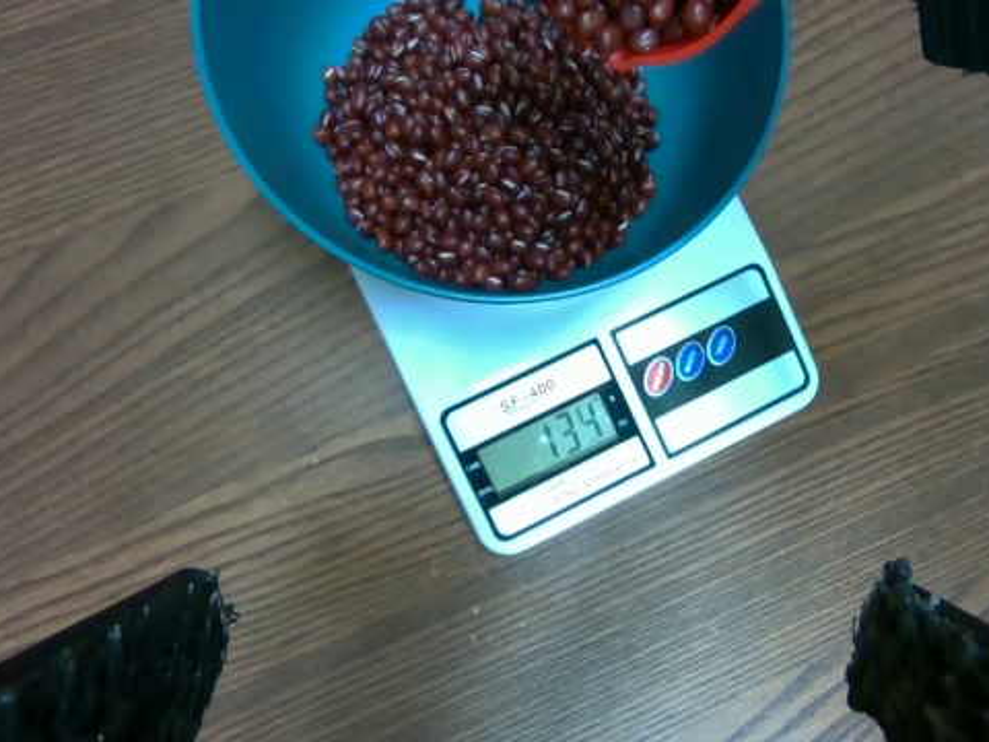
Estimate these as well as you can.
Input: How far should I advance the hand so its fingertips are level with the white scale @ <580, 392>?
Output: 160 millimetres
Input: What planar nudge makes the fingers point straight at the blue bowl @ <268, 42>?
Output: left 89 millimetres / up 74 millimetres
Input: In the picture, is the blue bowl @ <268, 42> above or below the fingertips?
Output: above
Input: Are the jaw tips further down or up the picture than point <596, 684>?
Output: up
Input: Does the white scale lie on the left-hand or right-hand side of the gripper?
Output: right
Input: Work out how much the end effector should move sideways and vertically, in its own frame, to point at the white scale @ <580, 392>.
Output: right 11 millimetres / down 49 millimetres
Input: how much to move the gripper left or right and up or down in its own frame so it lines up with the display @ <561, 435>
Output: right 4 millimetres / down 64 millimetres
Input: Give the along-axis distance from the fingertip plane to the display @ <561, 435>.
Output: 152 millimetres
